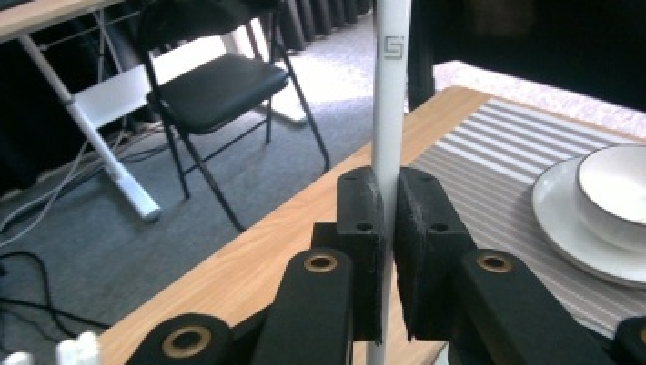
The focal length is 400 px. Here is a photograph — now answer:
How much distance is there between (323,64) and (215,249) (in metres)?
1.305

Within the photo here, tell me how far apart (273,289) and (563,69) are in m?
1.320

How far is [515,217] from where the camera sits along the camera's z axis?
1.422 ft

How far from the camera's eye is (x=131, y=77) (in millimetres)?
1602

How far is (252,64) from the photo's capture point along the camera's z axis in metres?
1.319

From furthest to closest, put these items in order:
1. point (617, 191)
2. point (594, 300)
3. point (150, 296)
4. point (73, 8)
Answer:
1. point (150, 296)
2. point (73, 8)
3. point (617, 191)
4. point (594, 300)

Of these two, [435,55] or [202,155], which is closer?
[435,55]

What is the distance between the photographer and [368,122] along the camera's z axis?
5.592 ft

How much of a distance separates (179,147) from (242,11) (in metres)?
0.955

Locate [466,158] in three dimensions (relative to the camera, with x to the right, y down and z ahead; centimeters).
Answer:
(19.5, -3.2, 52.4)

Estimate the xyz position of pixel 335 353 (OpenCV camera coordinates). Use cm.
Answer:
(0.2, 2.3, 5.2)

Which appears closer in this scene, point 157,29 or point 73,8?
point 157,29

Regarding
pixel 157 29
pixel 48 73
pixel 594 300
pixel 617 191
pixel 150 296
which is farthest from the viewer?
pixel 48 73

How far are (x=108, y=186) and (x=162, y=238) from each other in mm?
502

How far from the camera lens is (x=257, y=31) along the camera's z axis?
2.157 meters

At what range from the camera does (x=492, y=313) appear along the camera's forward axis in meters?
0.059

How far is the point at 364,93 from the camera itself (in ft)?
6.213

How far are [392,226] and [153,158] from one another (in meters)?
1.890

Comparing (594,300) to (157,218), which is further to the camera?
(157,218)

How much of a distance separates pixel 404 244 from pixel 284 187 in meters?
1.402

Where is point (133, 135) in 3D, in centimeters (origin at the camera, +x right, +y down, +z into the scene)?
(-90.4, -22.6, 195.5)

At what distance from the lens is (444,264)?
77mm

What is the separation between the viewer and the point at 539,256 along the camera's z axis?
38.9 centimetres
